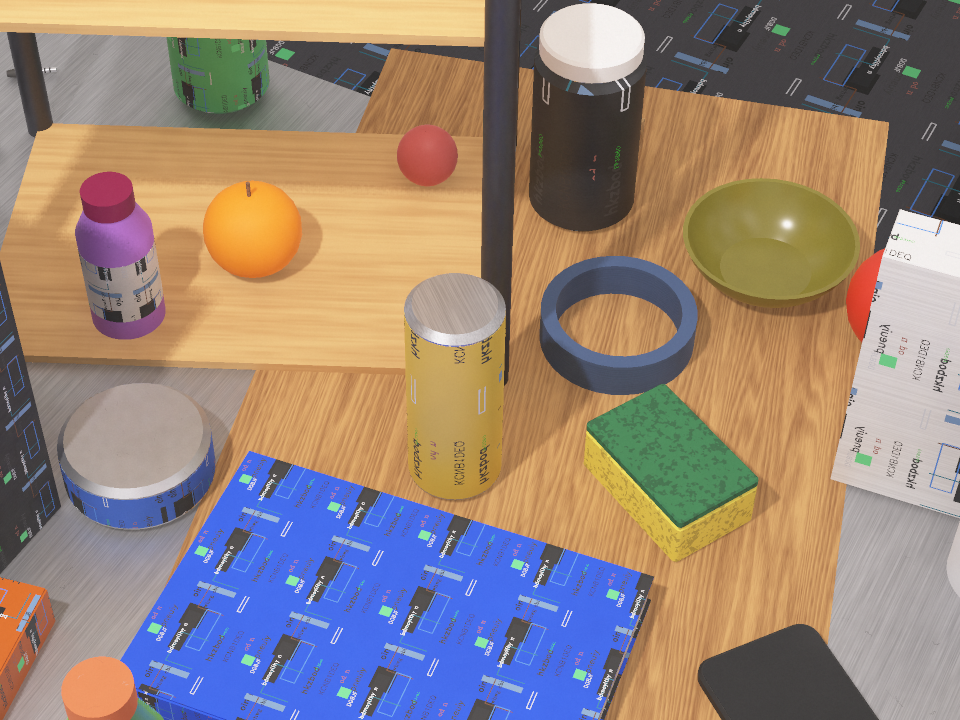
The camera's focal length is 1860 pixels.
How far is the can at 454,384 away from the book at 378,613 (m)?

0.125 m

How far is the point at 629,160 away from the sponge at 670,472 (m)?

0.239 m

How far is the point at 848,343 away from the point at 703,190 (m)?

0.158 m

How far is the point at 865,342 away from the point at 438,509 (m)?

0.253 m

